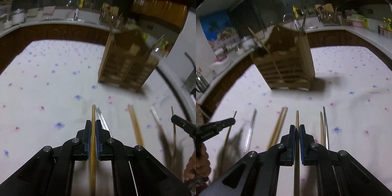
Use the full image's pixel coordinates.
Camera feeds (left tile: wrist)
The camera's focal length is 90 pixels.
1. How far away does the wooden chopstick at [93, 150] sit from the point where this was shot? Give it in centimeters.
10.2
2. Determine whether the wooden utensil holder at [125, 67] is located at a distance greater than 40 cm from the camera. True or false?
false
3. Along the viewing direction, how far away is the flowered tablecloth at [36, 90]? Give it in centimeters.
18.7
4. I need to know if the surface at [78, 92] is closer than 42 cm to the camera. True or false?
true
5. What's the distance from my viewpoint to the surface at [79, 25]? Give it in centimeters.
86.2
6. the camera and the surface at [156, 62] more than 16 cm apart? True or false?
true
